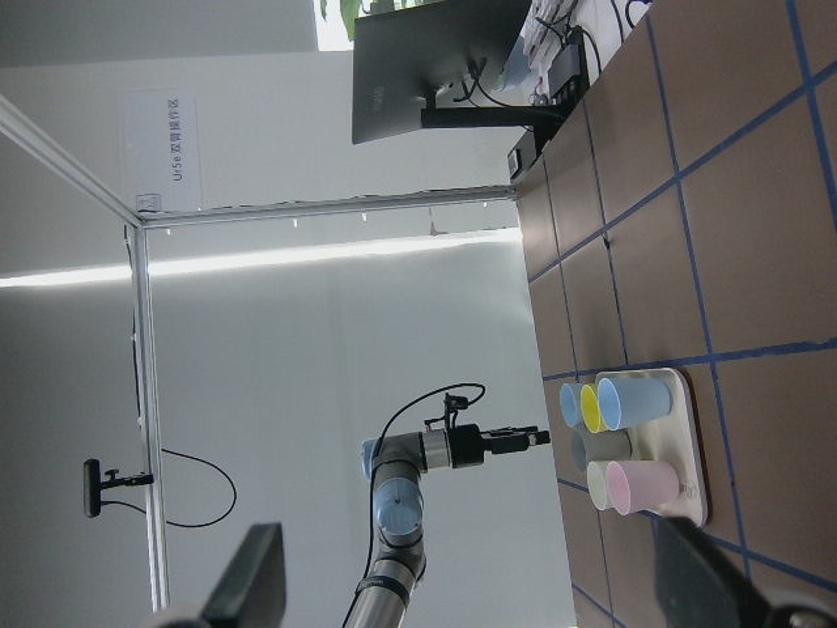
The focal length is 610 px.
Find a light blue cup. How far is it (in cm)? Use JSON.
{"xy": [632, 402], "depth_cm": 86.2}
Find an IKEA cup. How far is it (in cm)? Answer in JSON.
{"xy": [591, 412], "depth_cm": 97.9}
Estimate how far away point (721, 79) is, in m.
0.690
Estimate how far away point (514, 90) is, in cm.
155.2
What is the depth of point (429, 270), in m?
2.704
